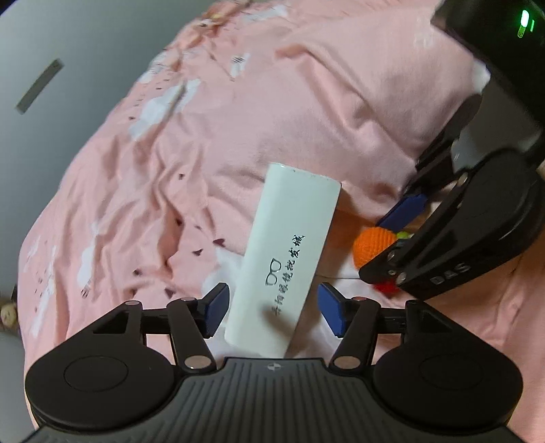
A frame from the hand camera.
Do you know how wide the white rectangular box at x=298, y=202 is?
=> 4.8 cm wide.
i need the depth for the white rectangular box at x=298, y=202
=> It's about 16.1 cm away.
